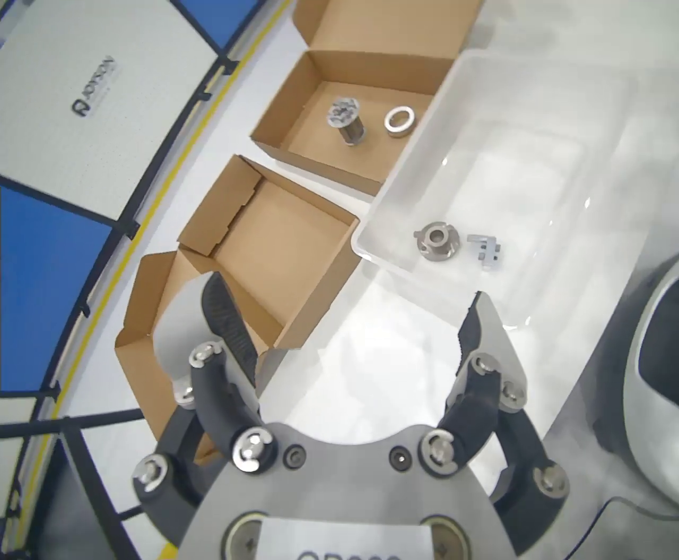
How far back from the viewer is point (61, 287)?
5.490 feet

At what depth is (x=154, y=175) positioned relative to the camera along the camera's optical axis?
71.44 inches

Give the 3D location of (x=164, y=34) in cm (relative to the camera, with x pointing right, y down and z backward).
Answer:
(-111.5, -159.4, -149.0)

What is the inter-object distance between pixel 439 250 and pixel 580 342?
0.181 meters

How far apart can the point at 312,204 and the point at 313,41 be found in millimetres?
327

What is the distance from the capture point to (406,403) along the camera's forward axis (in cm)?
32.3

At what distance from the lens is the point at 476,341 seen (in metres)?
0.092

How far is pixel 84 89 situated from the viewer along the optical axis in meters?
1.326

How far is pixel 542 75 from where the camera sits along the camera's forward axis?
11.76 inches

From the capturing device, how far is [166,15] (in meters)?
1.444

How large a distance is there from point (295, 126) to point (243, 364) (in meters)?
0.564

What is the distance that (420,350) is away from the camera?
32.8 cm

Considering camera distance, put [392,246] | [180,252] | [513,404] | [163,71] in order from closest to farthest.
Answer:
[513,404] → [392,246] → [180,252] → [163,71]

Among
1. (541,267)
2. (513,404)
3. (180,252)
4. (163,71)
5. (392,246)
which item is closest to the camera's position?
(513,404)

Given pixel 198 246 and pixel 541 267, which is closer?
pixel 541 267

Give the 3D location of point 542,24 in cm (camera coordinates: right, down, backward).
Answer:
(32.9, -40.9, -34.9)

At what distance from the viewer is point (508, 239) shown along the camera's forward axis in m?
0.314

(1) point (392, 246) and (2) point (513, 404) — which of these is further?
(1) point (392, 246)

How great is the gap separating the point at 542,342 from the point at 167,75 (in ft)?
7.950

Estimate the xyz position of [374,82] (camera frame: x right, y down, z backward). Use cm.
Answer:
(7.0, -36.1, -44.8)

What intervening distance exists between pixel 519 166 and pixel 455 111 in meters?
0.126

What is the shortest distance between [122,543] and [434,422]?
0.438 m

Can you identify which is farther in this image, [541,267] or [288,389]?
[288,389]
